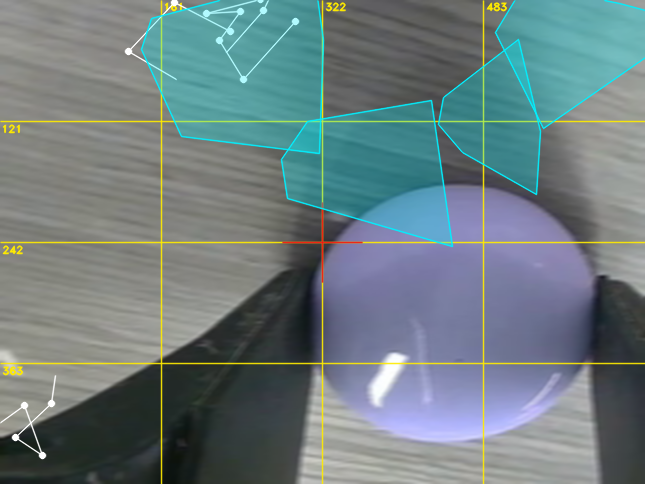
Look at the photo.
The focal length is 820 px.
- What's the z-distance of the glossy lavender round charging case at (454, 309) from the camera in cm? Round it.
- Approx. 13 cm
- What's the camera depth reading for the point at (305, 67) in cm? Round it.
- Approx. 13 cm
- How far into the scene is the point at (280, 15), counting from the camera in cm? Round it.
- Approx. 12 cm
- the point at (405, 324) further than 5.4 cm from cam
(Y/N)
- Y
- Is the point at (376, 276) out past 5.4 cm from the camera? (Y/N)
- Y
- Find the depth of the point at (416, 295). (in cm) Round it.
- Approx. 13 cm
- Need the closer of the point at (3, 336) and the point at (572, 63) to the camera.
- The point at (572, 63)
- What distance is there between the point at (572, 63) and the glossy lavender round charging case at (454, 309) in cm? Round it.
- Approx. 4 cm
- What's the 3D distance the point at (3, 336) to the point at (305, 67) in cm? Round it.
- Approx. 8 cm
